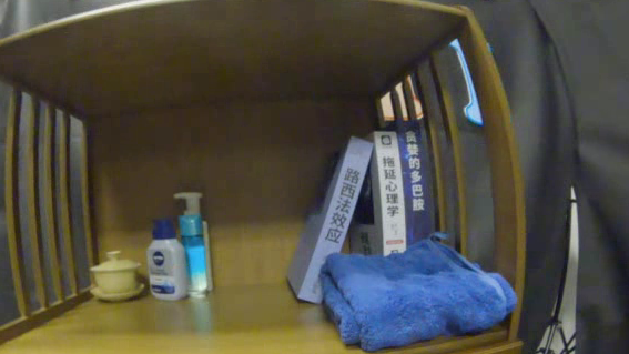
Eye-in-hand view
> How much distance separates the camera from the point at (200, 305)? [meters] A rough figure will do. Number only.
0.45
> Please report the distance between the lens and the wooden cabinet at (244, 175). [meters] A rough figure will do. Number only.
0.62
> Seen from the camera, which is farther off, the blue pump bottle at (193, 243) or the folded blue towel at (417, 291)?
blue pump bottle
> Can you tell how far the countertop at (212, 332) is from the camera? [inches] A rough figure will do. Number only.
13
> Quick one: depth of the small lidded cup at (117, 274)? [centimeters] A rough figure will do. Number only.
46
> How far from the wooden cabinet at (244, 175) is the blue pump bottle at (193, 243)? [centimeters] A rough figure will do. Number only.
17
